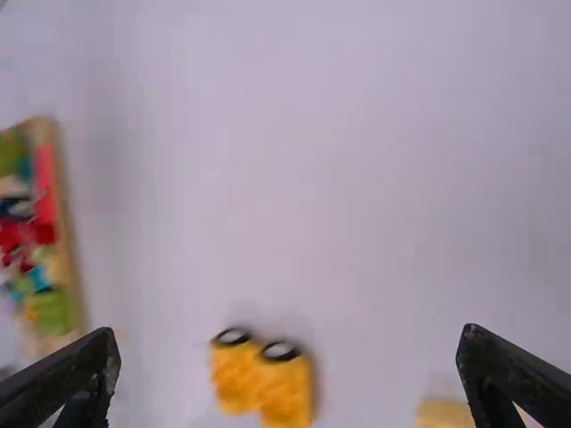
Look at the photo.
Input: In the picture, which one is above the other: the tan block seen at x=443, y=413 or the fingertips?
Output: the fingertips
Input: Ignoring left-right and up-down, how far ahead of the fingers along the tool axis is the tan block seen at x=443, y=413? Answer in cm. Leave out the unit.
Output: 5.6
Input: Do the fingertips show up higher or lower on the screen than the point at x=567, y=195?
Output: lower
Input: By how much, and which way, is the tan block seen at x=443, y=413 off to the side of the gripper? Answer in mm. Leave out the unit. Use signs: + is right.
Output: +86
